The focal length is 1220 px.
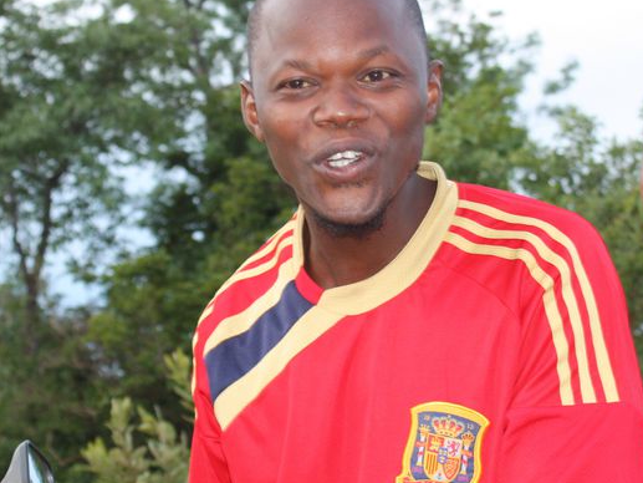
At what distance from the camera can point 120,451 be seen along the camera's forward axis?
6.97 m

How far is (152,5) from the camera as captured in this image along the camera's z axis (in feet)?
76.6

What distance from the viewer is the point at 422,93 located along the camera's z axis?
230cm

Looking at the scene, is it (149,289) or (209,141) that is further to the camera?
(209,141)

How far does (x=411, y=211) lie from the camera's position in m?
2.32

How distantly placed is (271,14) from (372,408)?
0.77 meters

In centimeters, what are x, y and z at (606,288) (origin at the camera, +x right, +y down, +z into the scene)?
(48, 8, 206)

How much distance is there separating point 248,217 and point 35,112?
535 centimetres

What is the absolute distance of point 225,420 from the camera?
2371 millimetres

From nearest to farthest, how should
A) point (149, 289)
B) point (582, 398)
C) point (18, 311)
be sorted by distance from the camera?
1. point (582, 398)
2. point (149, 289)
3. point (18, 311)

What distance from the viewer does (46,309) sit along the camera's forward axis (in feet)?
75.2

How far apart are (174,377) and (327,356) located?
493 centimetres

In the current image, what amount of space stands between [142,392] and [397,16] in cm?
1538

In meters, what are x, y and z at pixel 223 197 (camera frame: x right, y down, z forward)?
(-1.63, -0.73, 20.28)

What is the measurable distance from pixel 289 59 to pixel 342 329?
51 cm

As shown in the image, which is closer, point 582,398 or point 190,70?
point 582,398

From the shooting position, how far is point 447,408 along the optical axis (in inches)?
81.9

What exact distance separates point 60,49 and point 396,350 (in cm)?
2205

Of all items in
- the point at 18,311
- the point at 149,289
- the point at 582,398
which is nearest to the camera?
the point at 582,398

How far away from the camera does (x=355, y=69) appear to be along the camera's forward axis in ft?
7.33

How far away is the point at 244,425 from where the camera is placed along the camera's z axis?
2328 mm

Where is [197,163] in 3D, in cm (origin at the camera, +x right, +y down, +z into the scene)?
(-244, -152, 2391)

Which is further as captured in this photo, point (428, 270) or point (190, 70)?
point (190, 70)
